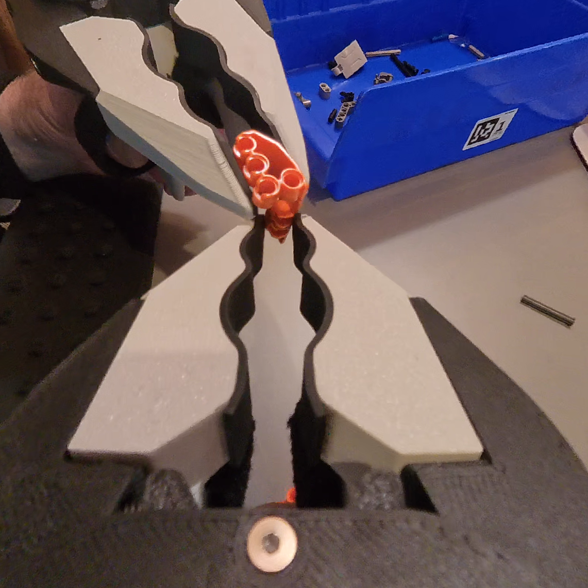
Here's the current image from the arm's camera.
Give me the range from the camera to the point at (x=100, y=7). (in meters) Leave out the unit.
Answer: 0.145
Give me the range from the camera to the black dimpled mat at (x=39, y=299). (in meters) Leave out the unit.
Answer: 0.239
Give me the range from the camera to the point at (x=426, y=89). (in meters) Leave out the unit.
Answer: 0.246
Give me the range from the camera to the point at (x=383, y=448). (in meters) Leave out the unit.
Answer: 0.067
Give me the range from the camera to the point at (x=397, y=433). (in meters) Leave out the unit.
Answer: 0.069
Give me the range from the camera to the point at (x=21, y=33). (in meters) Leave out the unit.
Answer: 0.136
